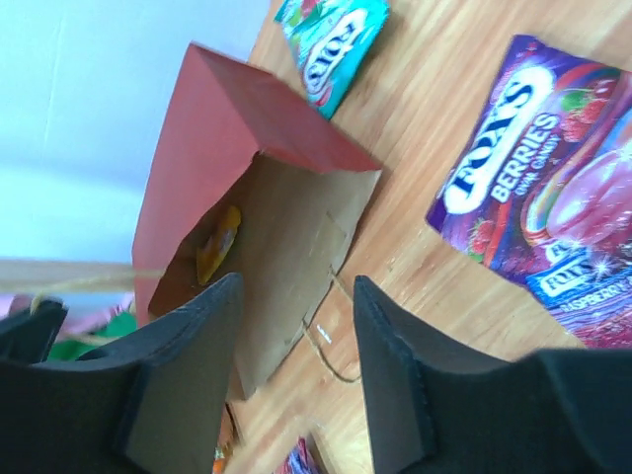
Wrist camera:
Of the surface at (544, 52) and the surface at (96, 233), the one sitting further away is the surface at (96, 233).
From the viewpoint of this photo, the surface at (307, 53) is 39.8 centimetres away.
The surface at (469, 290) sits 27.1 centimetres from the camera.
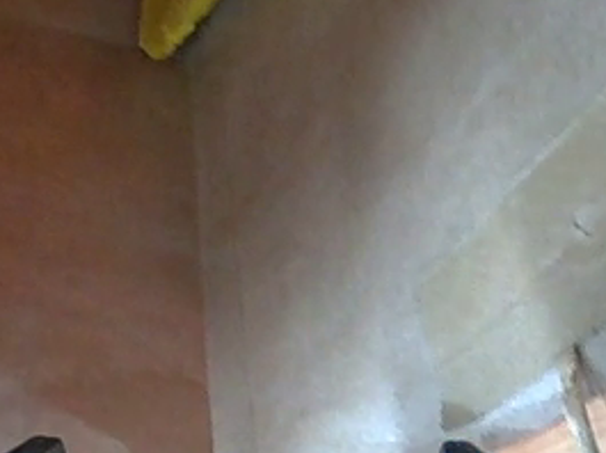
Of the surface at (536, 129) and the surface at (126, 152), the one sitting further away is the surface at (126, 152).
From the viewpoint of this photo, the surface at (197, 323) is 30.8 centimetres away.
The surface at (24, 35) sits 33.9 centimetres from the camera.
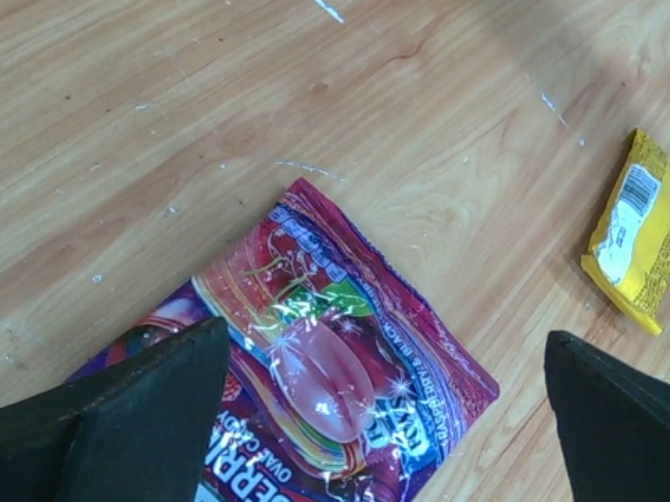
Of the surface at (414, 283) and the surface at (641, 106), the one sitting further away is the surface at (641, 106).
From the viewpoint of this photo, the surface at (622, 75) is 34.6 centimetres away.
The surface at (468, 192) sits 28.3 centimetres from the camera.
